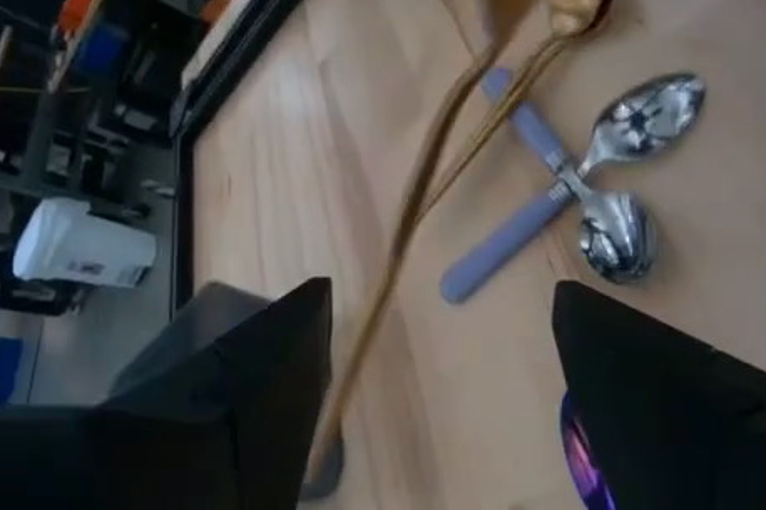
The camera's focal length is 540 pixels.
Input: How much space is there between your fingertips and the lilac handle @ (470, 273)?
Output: 188 millimeters.
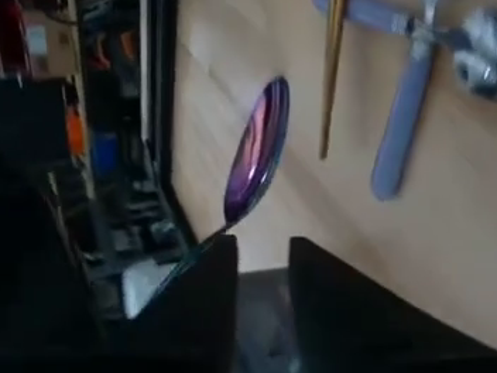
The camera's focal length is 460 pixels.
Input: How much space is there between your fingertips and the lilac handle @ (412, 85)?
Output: 159 millimeters.
